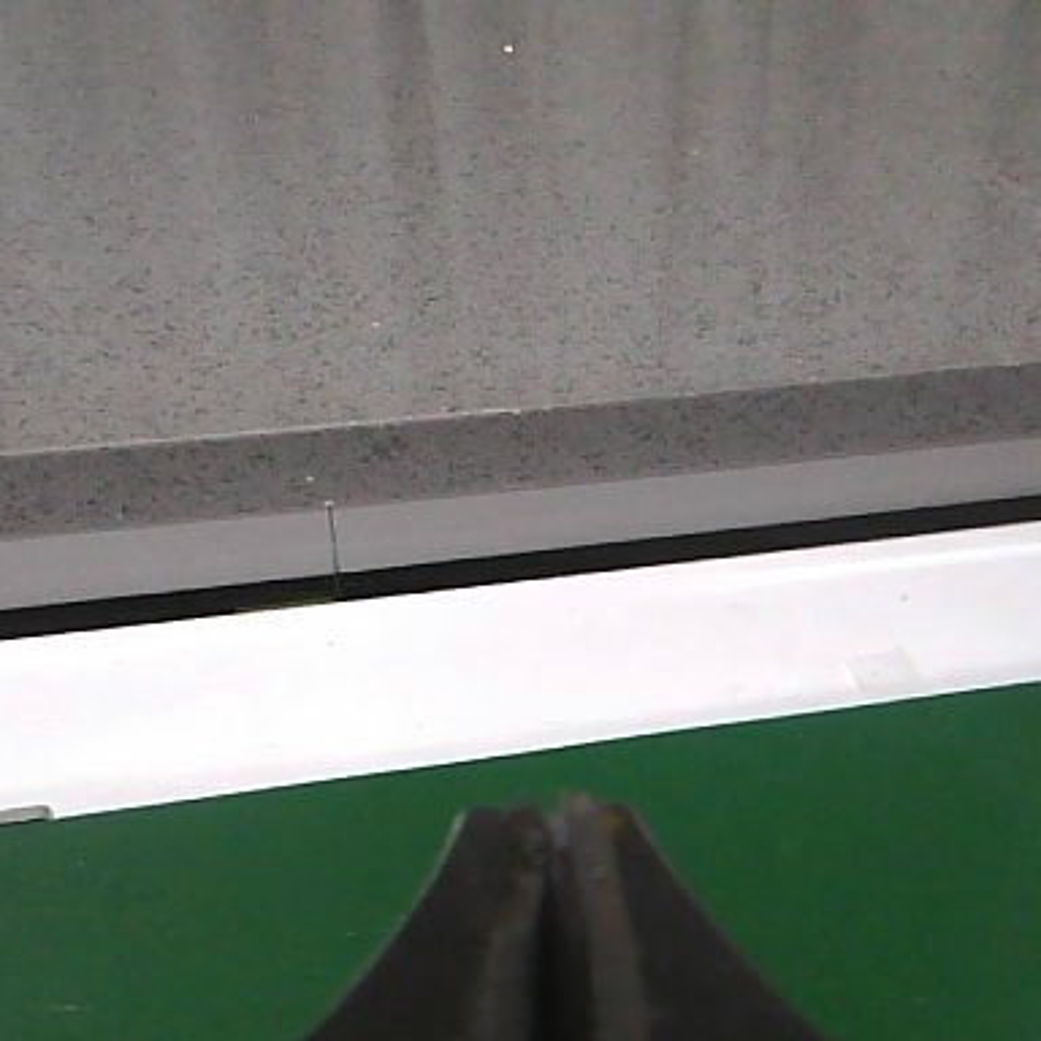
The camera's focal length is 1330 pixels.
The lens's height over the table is 39.0 cm.
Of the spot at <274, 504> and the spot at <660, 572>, the spot at <274, 504> is higher.
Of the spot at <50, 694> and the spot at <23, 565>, the spot at <23, 565> is higher.
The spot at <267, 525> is 4.4 cm above the table.
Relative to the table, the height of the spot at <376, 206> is 10.9 cm.
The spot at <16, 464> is 9.1 cm above the table.
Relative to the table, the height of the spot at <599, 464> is 6.4 cm.
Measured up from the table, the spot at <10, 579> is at 2.6 cm.
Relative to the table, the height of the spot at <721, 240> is 9.3 cm.
